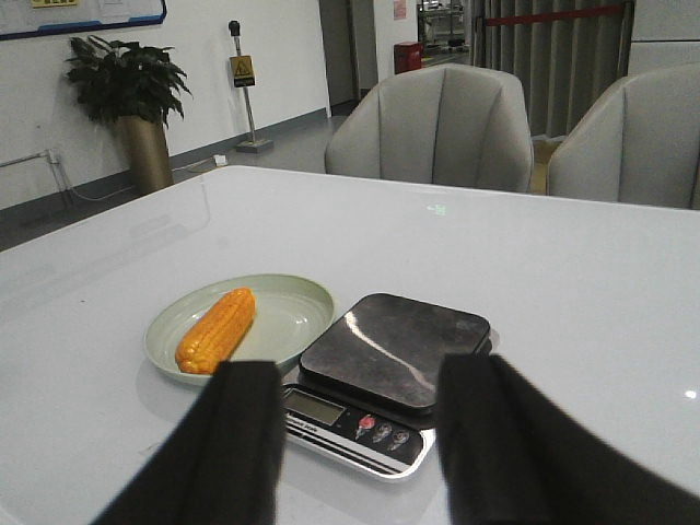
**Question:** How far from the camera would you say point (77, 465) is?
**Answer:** The depth of point (77, 465) is 17.2 inches.

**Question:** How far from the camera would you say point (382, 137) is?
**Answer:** The depth of point (382, 137) is 50.9 inches.

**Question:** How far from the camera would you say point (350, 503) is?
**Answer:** The depth of point (350, 503) is 14.8 inches.

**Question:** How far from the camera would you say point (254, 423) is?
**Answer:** The depth of point (254, 423) is 3.5 inches.

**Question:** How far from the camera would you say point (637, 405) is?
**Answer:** The depth of point (637, 405) is 17.2 inches.

